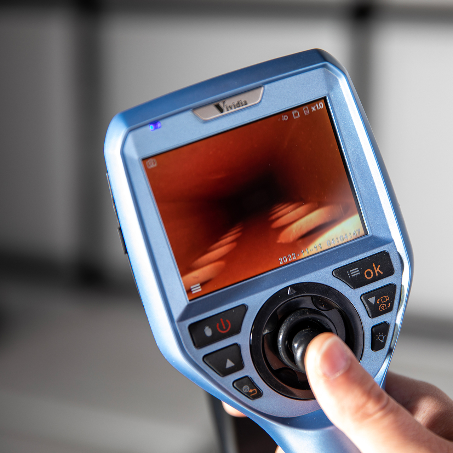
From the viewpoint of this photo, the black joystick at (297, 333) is 288 mm away.
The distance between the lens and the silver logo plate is 285 mm.
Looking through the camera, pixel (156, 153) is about 280 mm away.
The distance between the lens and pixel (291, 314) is 291 mm.
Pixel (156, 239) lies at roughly 279 mm from the camera.
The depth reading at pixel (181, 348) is 279 mm.
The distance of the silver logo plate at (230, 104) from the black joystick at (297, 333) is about 88 mm.
